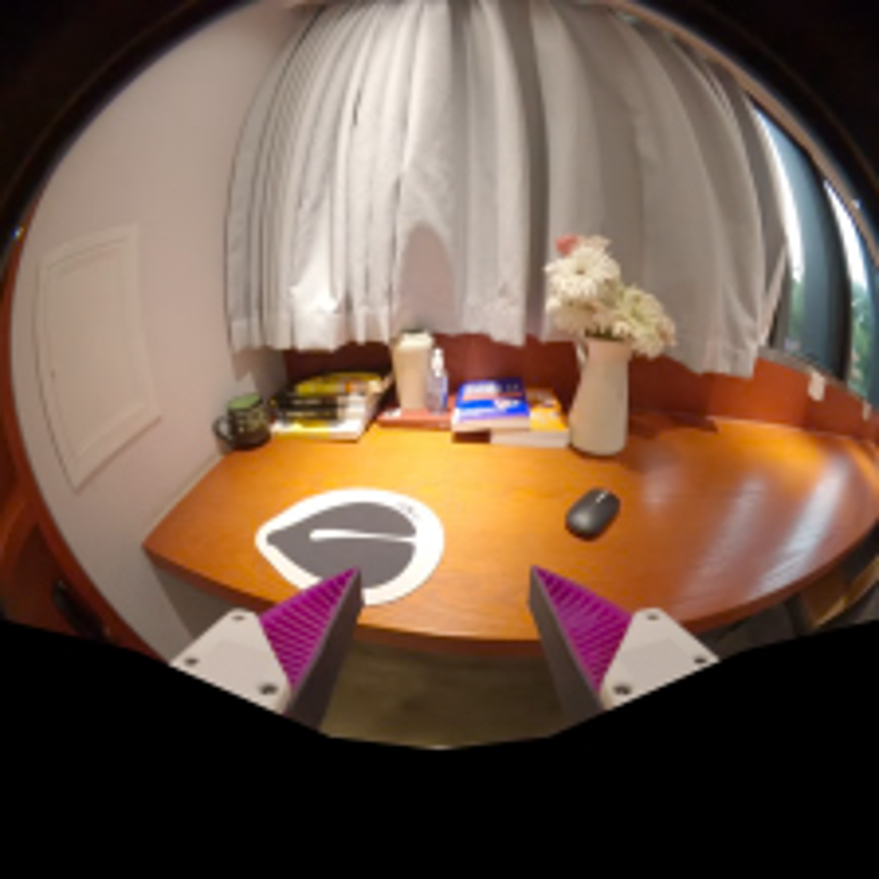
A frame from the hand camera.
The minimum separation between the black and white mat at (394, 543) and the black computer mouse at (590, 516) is 17 centimetres.
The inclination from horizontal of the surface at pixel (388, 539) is 1°.
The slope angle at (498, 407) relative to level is 6°.
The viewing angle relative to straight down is 61°.
